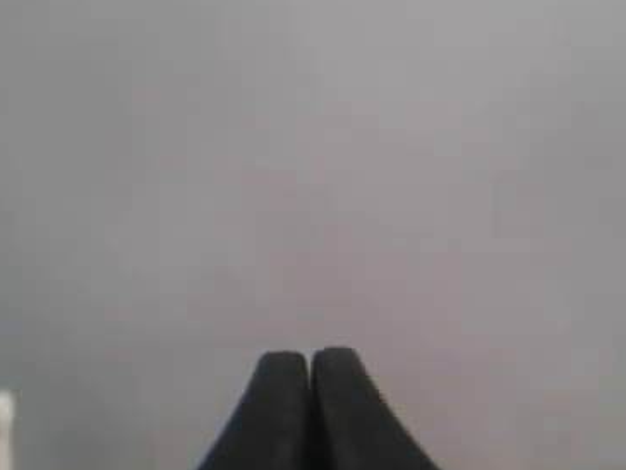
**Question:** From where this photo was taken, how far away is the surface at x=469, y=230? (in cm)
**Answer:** approximately 76.2 cm

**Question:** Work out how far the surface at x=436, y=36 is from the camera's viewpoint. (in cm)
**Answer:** approximately 69.7 cm

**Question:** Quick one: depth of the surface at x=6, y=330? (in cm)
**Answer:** approximately 114.7 cm

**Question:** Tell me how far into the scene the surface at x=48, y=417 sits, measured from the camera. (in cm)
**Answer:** approximately 118.9 cm

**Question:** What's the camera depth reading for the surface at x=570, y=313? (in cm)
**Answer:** approximately 75.0 cm

